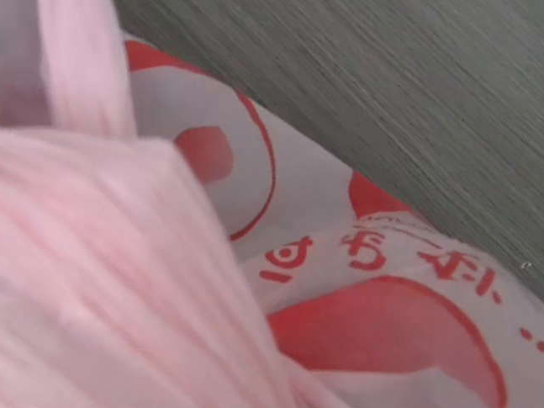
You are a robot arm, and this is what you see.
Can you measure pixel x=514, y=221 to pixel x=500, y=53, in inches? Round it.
3 in
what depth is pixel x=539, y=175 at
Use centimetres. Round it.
29 cm
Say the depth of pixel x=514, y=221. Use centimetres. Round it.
28 cm
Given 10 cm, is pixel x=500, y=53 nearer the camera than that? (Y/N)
N
